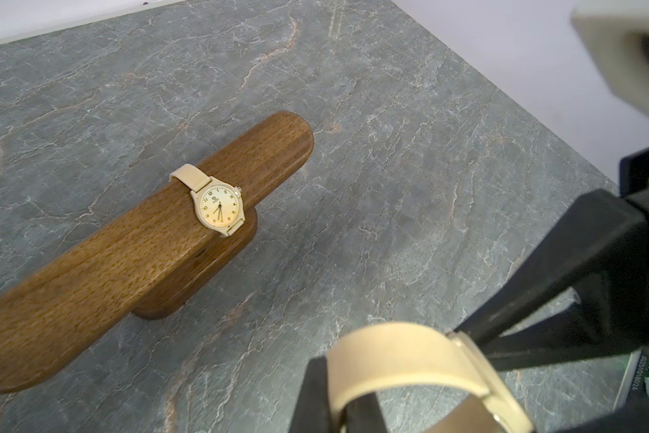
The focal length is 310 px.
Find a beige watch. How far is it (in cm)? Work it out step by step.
Position in the image: (217, 198)
Opposite edges: (195, 166), (236, 230)
Size in the image = √((236 - 195)² + (230 - 166)²) = 76 px
Real size ≈ 5.2 cm
Depth = focal length · real size / size in the image = 310 · 5.2 / 76 = 21.2 cm
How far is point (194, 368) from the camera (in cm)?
24.1
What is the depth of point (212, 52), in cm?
41.9
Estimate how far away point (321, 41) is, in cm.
48.2
